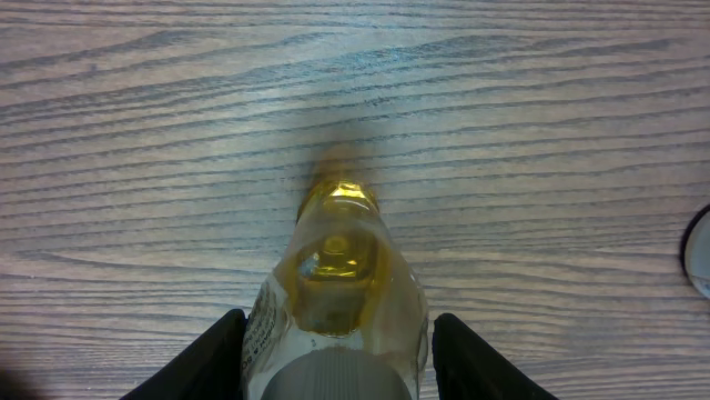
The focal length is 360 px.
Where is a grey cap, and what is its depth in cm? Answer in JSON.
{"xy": [334, 373], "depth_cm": 6.2}
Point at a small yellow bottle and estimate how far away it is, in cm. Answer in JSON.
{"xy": [338, 320], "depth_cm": 7.2}
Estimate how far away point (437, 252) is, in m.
0.210
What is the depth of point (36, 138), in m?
0.191
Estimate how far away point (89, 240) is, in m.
0.202
